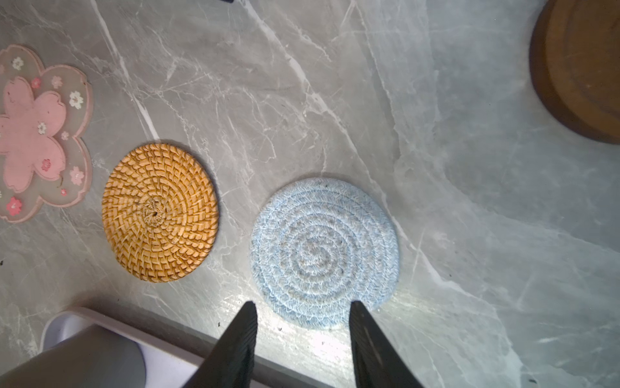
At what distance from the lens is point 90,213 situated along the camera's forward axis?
199 millimetres

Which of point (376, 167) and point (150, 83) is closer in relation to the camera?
point (376, 167)

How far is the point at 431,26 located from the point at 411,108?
52 millimetres

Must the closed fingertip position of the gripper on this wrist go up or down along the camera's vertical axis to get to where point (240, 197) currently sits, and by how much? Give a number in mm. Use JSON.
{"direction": "up", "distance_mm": 45}

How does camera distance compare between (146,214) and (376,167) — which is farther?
(146,214)

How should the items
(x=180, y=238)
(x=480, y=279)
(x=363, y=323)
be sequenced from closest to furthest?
1. (x=363, y=323)
2. (x=480, y=279)
3. (x=180, y=238)

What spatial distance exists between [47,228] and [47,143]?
0.07 metres

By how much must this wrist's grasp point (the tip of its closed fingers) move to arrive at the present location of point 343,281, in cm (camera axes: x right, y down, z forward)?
(2.9, 1.3, 6.6)

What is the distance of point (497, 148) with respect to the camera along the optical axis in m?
0.14

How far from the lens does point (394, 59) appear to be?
152 millimetres

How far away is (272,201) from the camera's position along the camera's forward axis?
0.17 m

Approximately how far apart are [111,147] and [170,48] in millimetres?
97

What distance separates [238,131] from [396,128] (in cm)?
11.9

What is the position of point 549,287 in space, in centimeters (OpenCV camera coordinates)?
(16.0, 5.9, 14.1)

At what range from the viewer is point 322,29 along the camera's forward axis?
0.523 ft

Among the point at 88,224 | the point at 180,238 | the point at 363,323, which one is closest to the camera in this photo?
the point at 363,323

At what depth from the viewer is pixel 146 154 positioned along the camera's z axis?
18.2 cm

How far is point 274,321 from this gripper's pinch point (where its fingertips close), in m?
0.09

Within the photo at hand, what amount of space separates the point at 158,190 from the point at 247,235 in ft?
0.28

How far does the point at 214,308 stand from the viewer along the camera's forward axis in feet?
0.59

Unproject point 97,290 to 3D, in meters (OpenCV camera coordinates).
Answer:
(-0.190, 0.086, 0.200)

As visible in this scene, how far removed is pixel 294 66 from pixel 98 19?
0.606ft

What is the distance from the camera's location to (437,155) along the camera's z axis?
0.15m

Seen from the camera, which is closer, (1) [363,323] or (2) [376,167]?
(1) [363,323]

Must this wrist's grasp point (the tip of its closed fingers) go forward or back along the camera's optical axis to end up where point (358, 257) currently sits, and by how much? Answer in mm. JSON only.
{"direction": "forward", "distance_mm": 64}

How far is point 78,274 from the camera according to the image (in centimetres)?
20.3

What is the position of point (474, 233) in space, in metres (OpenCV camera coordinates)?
(0.116, 0.028, 0.147)
